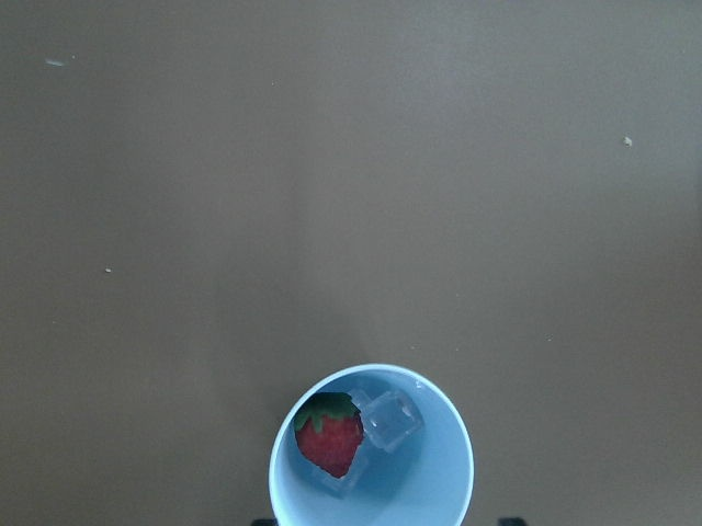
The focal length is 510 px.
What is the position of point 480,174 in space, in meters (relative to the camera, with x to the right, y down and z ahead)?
(0.075, -0.053, 0.297)

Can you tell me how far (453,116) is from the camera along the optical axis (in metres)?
0.299

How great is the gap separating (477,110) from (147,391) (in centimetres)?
24.0

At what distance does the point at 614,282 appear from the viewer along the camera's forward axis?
302 millimetres

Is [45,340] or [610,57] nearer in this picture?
[45,340]

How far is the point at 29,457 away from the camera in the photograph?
0.244 m

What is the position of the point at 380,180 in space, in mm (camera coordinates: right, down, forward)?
(16, -48, 287)

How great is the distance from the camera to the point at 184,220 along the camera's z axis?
269mm

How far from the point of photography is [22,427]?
0.805 feet

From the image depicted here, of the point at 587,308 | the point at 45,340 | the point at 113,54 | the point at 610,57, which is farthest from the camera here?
the point at 610,57

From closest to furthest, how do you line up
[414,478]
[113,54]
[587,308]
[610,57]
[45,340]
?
[414,478]
[45,340]
[113,54]
[587,308]
[610,57]

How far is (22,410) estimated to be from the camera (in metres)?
0.246

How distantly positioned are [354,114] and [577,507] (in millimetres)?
252

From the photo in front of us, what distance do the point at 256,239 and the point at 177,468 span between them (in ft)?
0.400

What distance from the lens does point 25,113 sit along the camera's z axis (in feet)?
0.865

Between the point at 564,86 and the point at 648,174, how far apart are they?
0.248 feet

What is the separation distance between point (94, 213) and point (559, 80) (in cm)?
27.8

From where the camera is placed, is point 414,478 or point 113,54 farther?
point 113,54

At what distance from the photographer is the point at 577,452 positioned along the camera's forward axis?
0.285 m

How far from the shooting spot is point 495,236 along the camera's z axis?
11.56 inches

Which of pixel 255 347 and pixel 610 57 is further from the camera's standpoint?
pixel 610 57

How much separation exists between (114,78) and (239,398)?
0.182 meters

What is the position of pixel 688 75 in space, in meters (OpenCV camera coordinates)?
(0.217, -0.123, 0.327)
